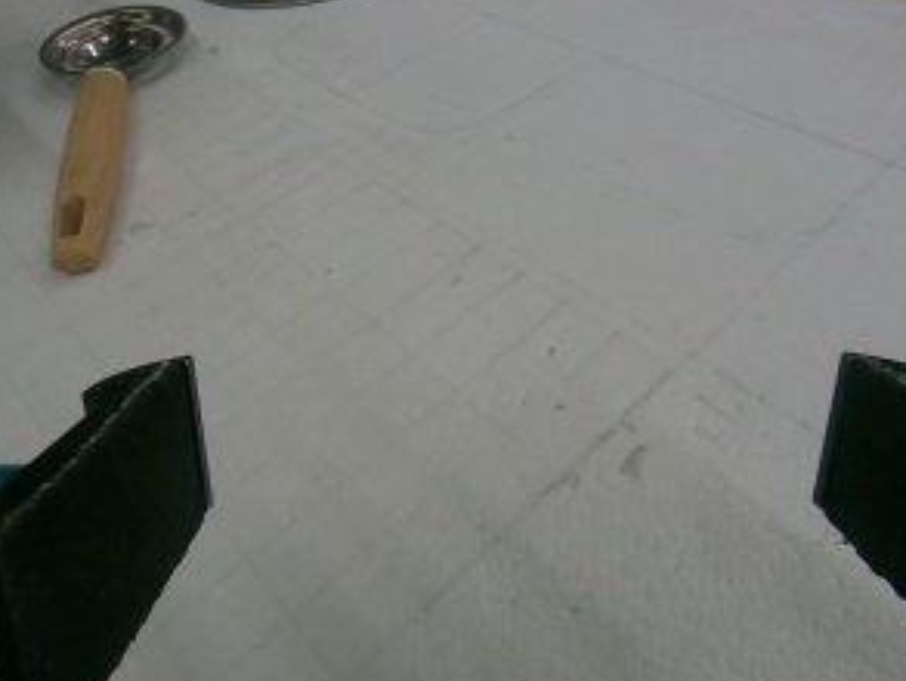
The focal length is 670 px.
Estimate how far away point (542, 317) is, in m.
0.21
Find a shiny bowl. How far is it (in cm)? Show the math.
Position in the image: (119, 38)
Opposite edges: (43, 43), (179, 36)
Size in pixels = sqrt((179 - 43)**2 + (43 - 36)**2) = 136 px
True size ~ 7.0 cm
Depth = focal length * true size / size in pixels = 670 * 7.0 / 136 = 34.5 cm
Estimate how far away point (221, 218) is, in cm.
25.6
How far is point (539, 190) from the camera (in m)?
0.25
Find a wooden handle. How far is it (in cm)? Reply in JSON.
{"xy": [100, 116], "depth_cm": 28.2}
